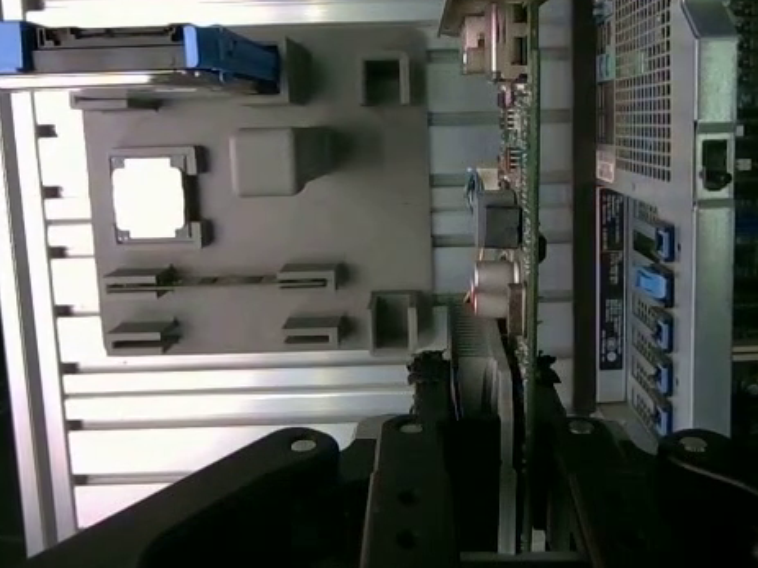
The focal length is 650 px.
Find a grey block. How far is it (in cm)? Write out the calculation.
Pixel: (275, 161)
Endpoints: (281, 128), (281, 195)
Apparent size = 195 − 128 = 67 px
True size ≈ 2.8 cm
Depth = focal length × true size / apparent size = 650 × 2.8 / 67 = 27.2 cm
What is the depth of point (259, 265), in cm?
41.8
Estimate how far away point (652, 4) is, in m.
0.294
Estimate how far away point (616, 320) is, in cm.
41.4
